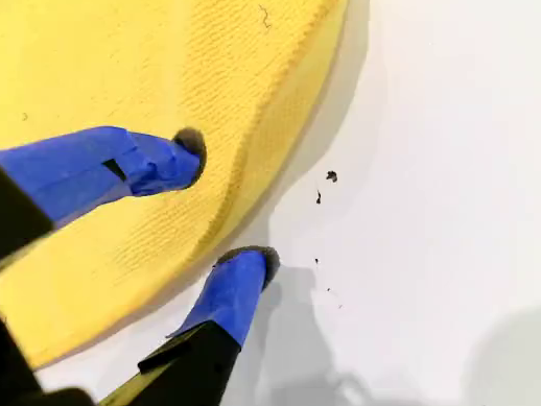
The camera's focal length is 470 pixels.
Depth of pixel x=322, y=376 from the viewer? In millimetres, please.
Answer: 150 mm
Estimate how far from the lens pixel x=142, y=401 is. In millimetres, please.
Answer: 79 mm
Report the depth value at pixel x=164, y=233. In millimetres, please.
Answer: 160 mm
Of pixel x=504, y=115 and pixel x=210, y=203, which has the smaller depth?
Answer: Pixel x=504, y=115
